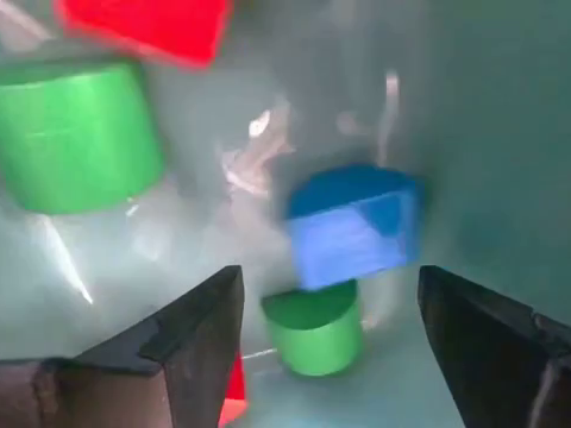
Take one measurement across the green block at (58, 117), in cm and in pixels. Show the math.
Real span ≈ 3.5 cm
Opposite edges: (49, 64), (74, 211)
Apparent span = √((74 - 49)² + (211 - 64)²) = 149 px
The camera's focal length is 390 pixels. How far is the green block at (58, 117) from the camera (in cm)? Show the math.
Depth = focal length · real span / apparent span = 390 · 3.5 / 149 = 9.2 cm
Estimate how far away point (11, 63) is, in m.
0.093
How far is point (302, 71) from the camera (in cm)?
10.9
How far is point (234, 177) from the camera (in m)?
0.122
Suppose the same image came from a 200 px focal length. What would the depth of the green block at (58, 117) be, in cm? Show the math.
Depth = focal length · real span / apparent span = 200 · 3.5 / 149 = 4.7 cm
